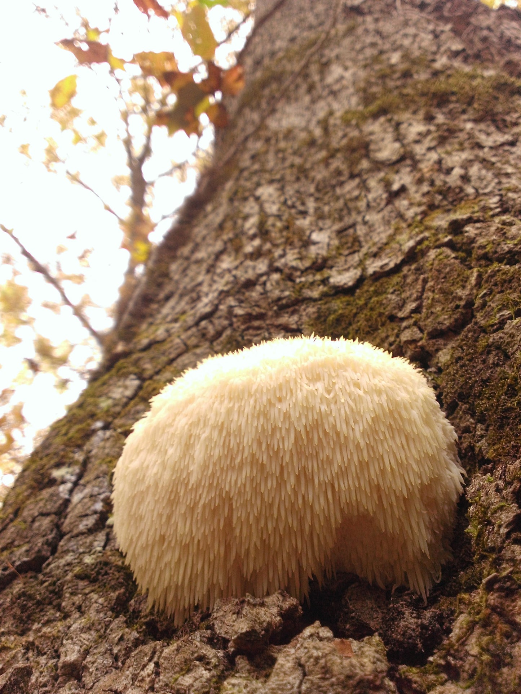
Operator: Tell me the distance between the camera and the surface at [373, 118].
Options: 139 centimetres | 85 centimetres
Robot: 85 centimetres
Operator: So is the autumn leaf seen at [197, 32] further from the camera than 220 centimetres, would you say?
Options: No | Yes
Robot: No
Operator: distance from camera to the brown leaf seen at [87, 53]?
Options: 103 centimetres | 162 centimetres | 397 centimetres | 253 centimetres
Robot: 103 centimetres
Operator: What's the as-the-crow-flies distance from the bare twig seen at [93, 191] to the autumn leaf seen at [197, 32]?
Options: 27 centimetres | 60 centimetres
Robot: 60 centimetres
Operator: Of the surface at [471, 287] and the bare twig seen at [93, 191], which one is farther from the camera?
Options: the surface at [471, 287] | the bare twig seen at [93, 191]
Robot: the bare twig seen at [93, 191]
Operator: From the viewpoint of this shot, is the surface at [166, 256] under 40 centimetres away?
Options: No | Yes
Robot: No
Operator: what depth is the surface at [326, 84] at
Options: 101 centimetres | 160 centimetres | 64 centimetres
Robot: 101 centimetres
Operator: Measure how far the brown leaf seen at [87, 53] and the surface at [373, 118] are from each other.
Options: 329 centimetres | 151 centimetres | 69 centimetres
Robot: 69 centimetres
